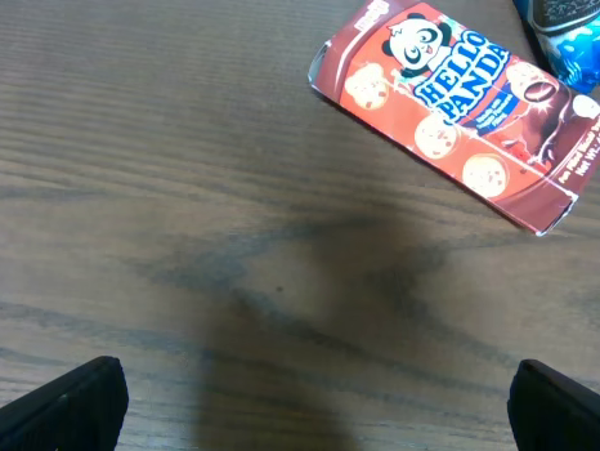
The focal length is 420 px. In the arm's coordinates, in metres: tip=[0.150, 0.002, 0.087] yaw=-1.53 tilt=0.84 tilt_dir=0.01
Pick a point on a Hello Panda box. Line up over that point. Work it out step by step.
Hello Panda box: at (484, 116)
Spot straight below the gripper: (303, 391)
Error right in the image ≈ 0.082 m
Error up in the image ≈ 0.122 m
Image right, in the arm's axes = (cos(yaw), sin(yaw)) = (cos(-1.53), sin(-1.53)) = (0.041, -0.999)
Image up, in the arm's axes = (-sin(yaw), cos(yaw)) = (0.999, 0.041)
Move = error right * image right + error up * image up = 0.082 * (0.041, -0.999) + 0.122 * (0.999, 0.041) = (0.125, -0.077) m
New position = tip + move = (0.150, 0.002) + (0.125, -0.077) = (0.275, -0.075) m
Length of the move = sqrt(0.125^2 + (-0.077)^2) = 0.147 m
Already lined up (within 0.02 m)? 0.147 >= 0.02, so no
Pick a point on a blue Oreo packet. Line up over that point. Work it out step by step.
Blue Oreo packet: at (596, 45)
Spot straight below the gripper: (303, 391)
Error right in the image ≈ 0.153 m
Error up in the image ≈ 0.175 m
Image right, in the arm's axes = (cos(yaw), sin(yaw)) = (cos(-1.53), sin(-1.53)) = (0.041, -0.999)
Image up, in the arm's axes = (-sin(yaw), cos(yaw)) = (0.999, 0.041)
Move = error right * image right + error up * image up = 0.153 * (0.041, -0.999) + 0.175 * (0.999, 0.041) = (0.181, -0.146) m
New position = tip + move = (0.150, 0.002) + (0.181, -0.146) = (0.331, -0.144) m
Length of the move = sqrt(0.181^2 + (-0.146)^2) = 0.233 m
Already lined up (within 0.02 m)? 0.233 >= 0.02, so no
